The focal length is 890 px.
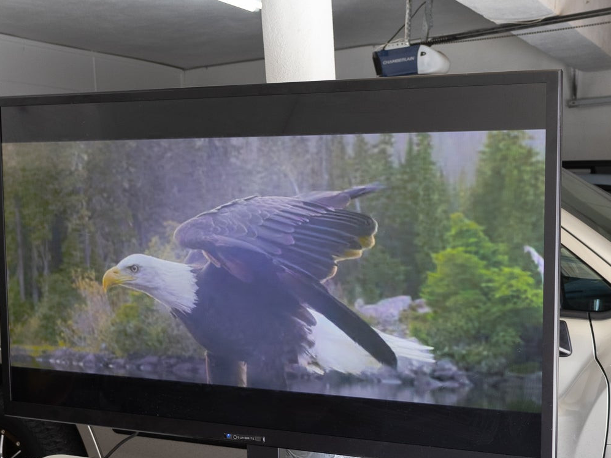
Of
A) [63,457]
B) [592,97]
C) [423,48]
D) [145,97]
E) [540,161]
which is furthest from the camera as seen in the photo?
[592,97]

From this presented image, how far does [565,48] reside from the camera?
7.40 metres

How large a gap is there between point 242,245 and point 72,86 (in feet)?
24.1

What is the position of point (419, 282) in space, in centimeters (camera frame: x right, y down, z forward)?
(24, 11, 190)

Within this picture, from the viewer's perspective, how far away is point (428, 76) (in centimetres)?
187

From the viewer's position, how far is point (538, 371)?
1.83m

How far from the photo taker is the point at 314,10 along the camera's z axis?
11.5ft

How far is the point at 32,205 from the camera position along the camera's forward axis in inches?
88.5

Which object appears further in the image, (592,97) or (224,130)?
(592,97)

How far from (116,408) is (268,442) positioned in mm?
418

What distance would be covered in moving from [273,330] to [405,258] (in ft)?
1.15

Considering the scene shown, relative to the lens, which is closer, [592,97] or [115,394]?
[115,394]

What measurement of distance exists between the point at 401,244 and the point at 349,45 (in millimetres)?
7955

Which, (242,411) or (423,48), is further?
(423,48)

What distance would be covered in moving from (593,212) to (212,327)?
5.71ft

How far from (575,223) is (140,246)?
5.29ft

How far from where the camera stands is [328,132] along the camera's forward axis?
6.42 ft

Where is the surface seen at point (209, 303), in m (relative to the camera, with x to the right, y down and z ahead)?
(-0.23, 0.17, 2.07)

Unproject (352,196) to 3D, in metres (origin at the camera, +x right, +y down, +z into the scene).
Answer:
(0.10, -0.07, 1.94)

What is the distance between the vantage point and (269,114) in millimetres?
2005

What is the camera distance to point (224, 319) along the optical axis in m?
2.06

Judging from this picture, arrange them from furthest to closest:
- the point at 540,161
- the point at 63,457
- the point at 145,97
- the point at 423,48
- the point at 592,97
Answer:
the point at 592,97
the point at 423,48
the point at 63,457
the point at 145,97
the point at 540,161

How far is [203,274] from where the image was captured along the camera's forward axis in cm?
207
